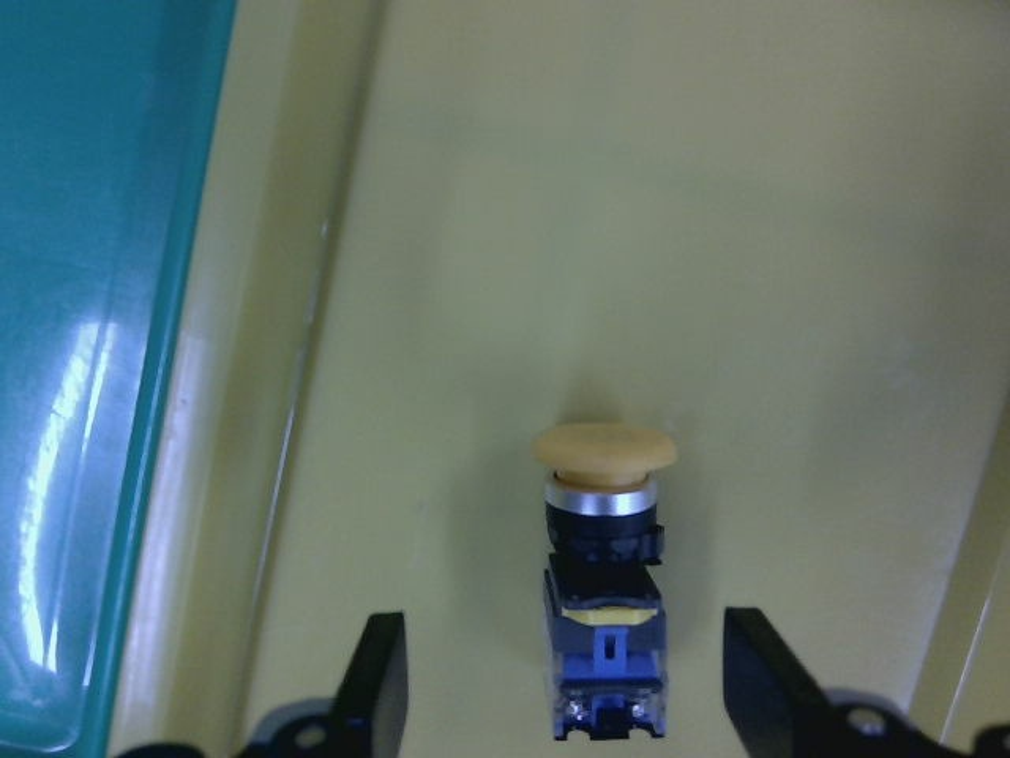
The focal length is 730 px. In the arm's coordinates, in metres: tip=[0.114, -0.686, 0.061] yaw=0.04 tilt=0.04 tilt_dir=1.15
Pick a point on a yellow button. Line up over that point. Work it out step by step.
Yellow button: at (598, 585)
Spot straight below the gripper: (556, 613)
Gap right in the image ≈ 0.011 m
Gap up in the image ≈ 0.007 m
Image right, in the arm's axes = (cos(yaw), sin(yaw)) = (cos(0.04), sin(0.04)) = (0.999, 0.040)
Image up, in the arm's axes = (-sin(yaw), cos(yaw)) = (-0.040, 0.999)
Move = gap right × image right + gap up × image up = 0.011 × (0.999, 0.040) + 0.007 × (-0.040, 0.999) = (0.011, 0.007) m
Target = tip + move = (0.114, -0.686) + (0.011, 0.007) = (0.125, -0.679) m
Distance to move = √(0.011² + 0.007²) = 0.013 m
Lined up already (within 0.02 m)? 0.013 < 0.02, so yes
